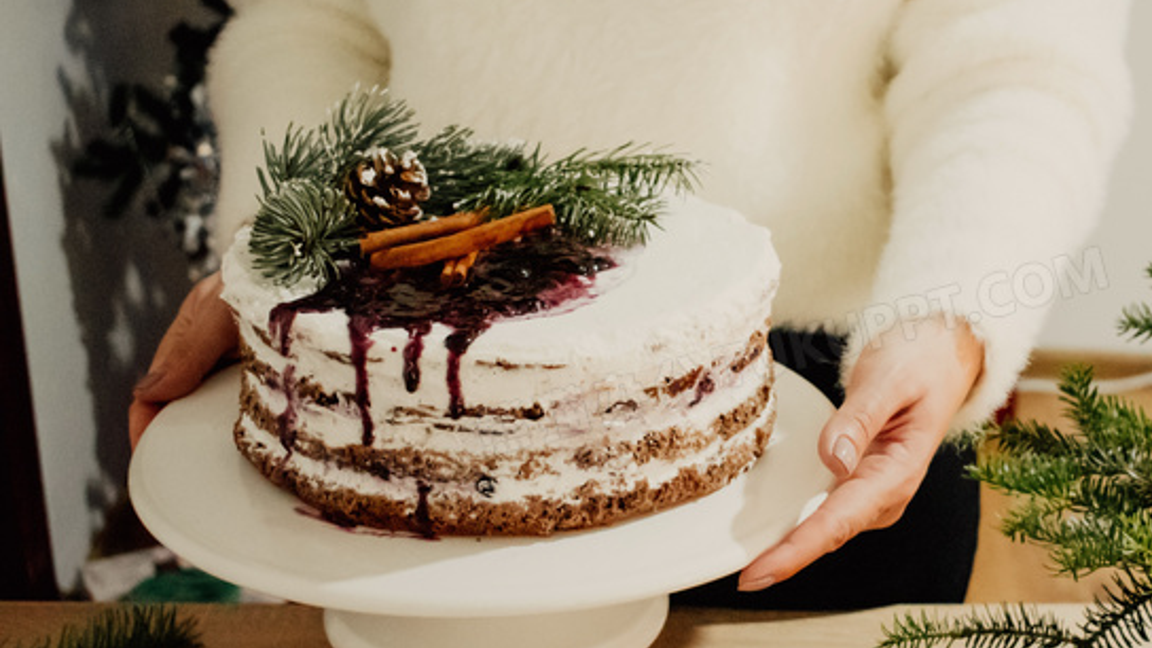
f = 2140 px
- Distance (the pine sprig on cake seen at [435, 183], the cinnamon stick seen at [464, 240]) (cm): 7.2
- the layered cake seen at [511, 375] to the white cake stand seen at [466, 579] straight line (cm): 8.8
- the surface at [911, 265] / the surface at [1059, 223] distance (cm): 9.2
- depth reading for the layered cake seen at [511, 375] (cm): 89.8
- the pine sprig on cake seen at [435, 183] camera depth (cm): 99.2
